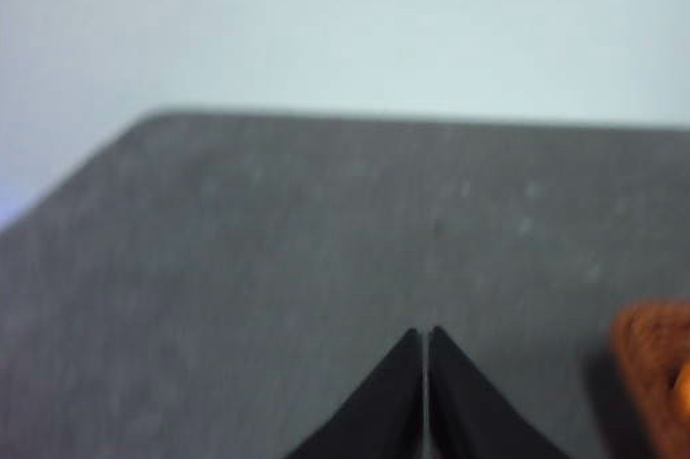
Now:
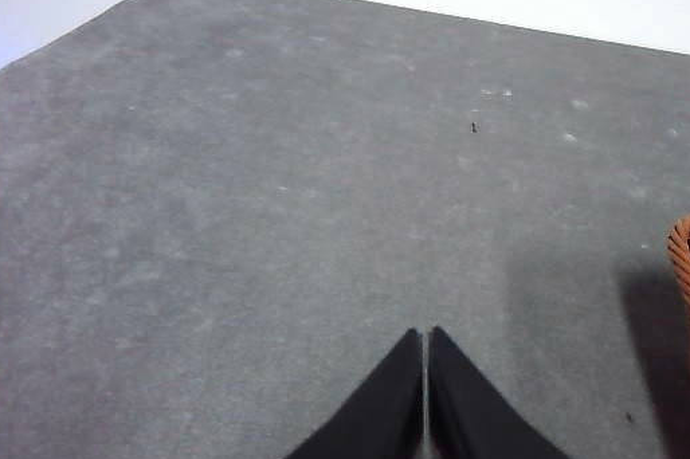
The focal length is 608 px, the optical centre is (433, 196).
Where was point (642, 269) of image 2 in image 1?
[601, 350]
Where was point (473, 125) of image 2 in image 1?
[436, 226]
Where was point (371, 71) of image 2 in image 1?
[338, 185]
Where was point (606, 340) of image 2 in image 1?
[573, 426]
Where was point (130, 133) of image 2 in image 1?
[120, 282]
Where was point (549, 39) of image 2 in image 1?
[500, 128]
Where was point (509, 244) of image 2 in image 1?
[478, 343]
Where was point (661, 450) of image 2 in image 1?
out of view
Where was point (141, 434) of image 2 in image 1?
out of view
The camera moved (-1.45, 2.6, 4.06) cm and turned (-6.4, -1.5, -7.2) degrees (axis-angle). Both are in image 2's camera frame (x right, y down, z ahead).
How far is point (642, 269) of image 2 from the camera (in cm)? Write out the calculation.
Same point in image 1: (601, 350)
Lens distortion: small
Corrected for the turn = (601, 350) rotated by (6.4, 1.5, 7.2) degrees = (598, 301)
Shift in x = 598 − 642 = -44 px
Pixels from centre = 598 − 433 = 165 px
Depth = (focal length × move right − pixels from centre × move ahead) / shift = (608 × (-1.45) − 165 × 4.06) / (-44) = (-881.6 − 669.9) / (-44) = -1551.5 / (-44) = 35.3 cm
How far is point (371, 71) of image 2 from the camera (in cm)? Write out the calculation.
Same point in image 1: (338, 185)
Lens distortion: small
Corrected for the turn = (338, 185) rotated by (6.4, 1.5, 7.2) degrees = (360, 106)
Shift in y = 106 − 71 = 35 px
Pixels from centre = 106 − 196 = -90 px
Depth = (focal length × move down − pixels from centre × move ahead) / shift = (608 × 2.6 − (-90) × 4.06) / 35 = (1580.8 − (-365.4)) / 35 = 1946.2 / 35 = 55.6 cm
